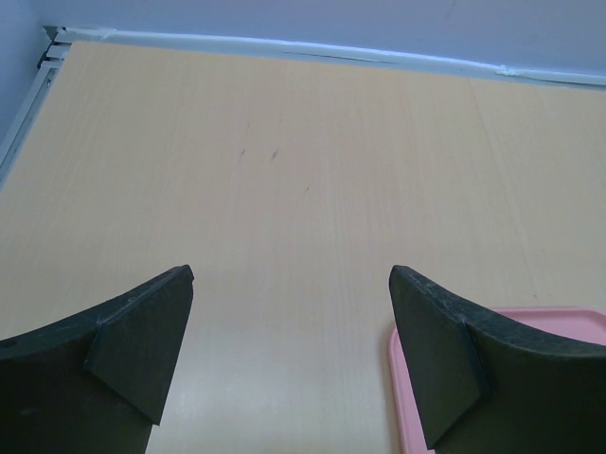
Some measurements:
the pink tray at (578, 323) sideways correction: 25 cm to the right.
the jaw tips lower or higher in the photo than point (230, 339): Higher.
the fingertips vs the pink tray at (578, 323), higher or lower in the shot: Higher.
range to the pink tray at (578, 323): 33 cm.
